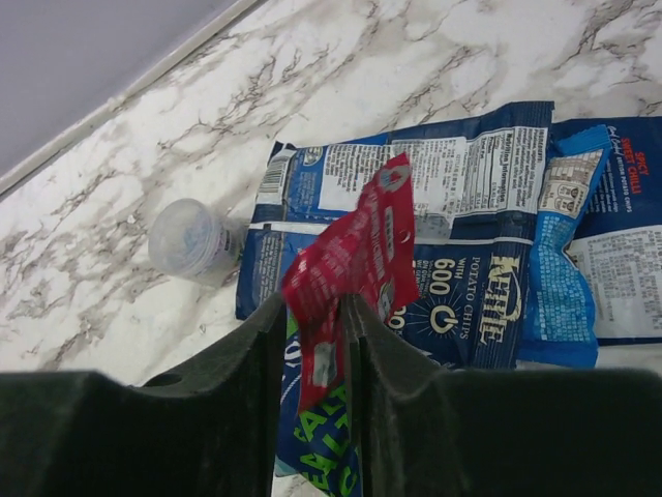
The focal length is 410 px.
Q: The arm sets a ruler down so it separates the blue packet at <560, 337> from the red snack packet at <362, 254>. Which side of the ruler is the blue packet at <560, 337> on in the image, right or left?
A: Right
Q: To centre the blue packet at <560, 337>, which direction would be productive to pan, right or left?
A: Right
